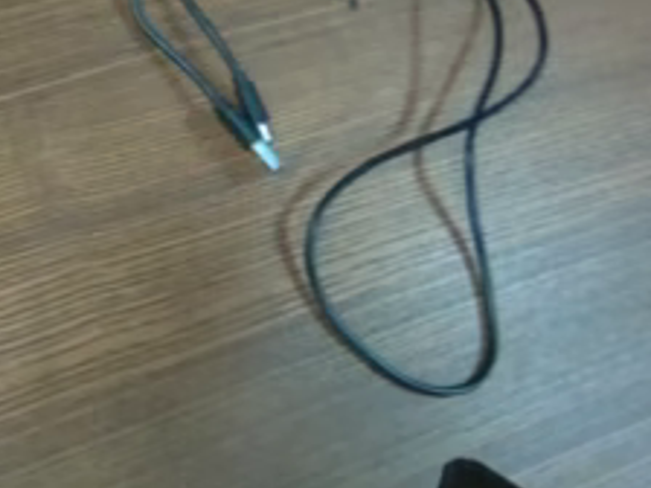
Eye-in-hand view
**In this picture, how far from the camera is pixel (x=265, y=201)? Use a full sentence.**
In camera coordinates, pixel (x=265, y=201) has a depth of 35.4 centimeters.

**Measure how much further back pixel (x=521, y=370) is relative to pixel (x=213, y=434). Use a full sentence.**
In this image, pixel (x=521, y=370) is behind pixel (x=213, y=434) by roughly 6.4 centimeters.

**Estimate how far pixel (x=213, y=434) lies from pixel (x=286, y=315) in the physical scene. Use a full sentence.**
A straight line from pixel (x=286, y=315) to pixel (x=213, y=434) would be 5.1 centimeters long.

